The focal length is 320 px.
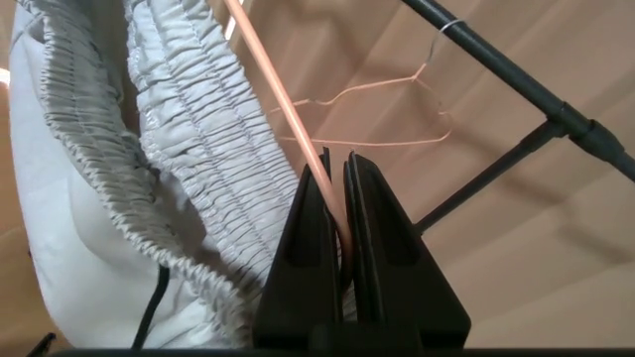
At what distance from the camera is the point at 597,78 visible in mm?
575

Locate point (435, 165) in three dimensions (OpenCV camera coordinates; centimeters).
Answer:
(29.4, -3.4, 79.3)

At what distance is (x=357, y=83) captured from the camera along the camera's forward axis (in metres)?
0.724

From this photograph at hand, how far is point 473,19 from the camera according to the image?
576 mm

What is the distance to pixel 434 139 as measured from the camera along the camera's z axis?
0.753 metres

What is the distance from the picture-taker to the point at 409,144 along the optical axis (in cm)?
78.4

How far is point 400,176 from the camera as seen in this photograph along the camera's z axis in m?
0.852

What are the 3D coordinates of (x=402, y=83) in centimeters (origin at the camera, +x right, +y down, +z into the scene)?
(18.6, -20.5, 69.2)

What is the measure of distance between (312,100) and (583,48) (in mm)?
528

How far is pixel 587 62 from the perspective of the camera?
0.566 meters

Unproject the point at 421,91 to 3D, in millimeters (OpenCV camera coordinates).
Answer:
(226, -187, 691)

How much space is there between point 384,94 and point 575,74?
35.1 centimetres

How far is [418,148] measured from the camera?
0.784 meters

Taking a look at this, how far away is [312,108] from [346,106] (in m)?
0.088

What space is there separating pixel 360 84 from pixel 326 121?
0.133m

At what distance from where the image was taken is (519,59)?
0.591m
